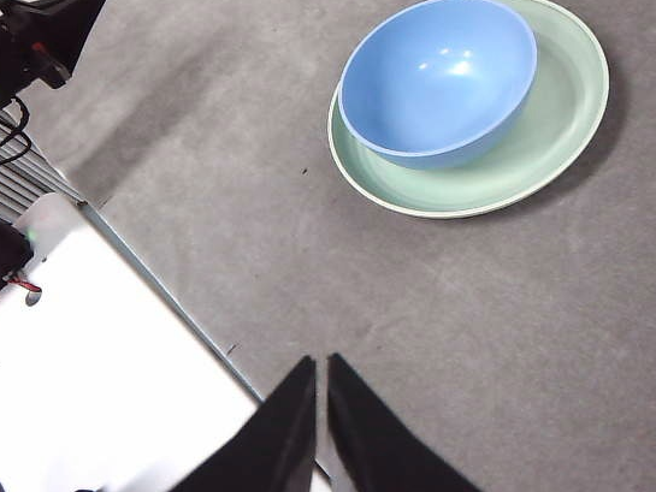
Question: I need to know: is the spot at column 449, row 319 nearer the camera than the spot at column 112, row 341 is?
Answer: Yep.

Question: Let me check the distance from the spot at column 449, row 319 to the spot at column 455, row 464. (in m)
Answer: 0.088 meters.

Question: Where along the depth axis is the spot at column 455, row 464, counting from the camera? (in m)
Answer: 0.320 meters.

